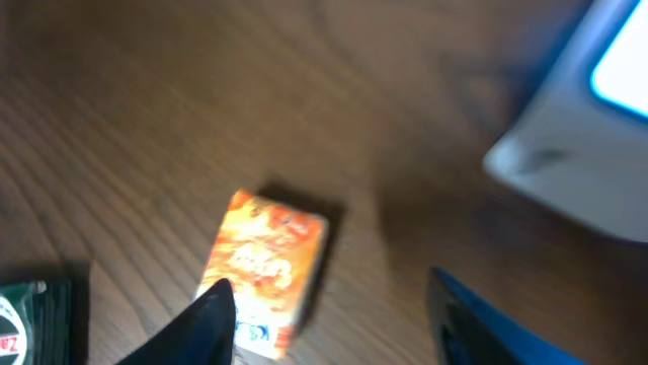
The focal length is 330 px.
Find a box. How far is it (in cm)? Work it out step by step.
Pixel: (265, 268)
Edges: (209, 257), (310, 292)
Size in the image = √((310 − 209)² + (292 − 257)²) = 107 px
True size ≈ 5.5 cm
Distance = focal length × true size / size in the image = 330 × 5.5 / 107 = 17.0 cm
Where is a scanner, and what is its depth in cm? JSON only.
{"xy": [587, 152], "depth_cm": 13.8}
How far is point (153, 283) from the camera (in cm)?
20.1
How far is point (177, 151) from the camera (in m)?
0.22
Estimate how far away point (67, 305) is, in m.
0.20
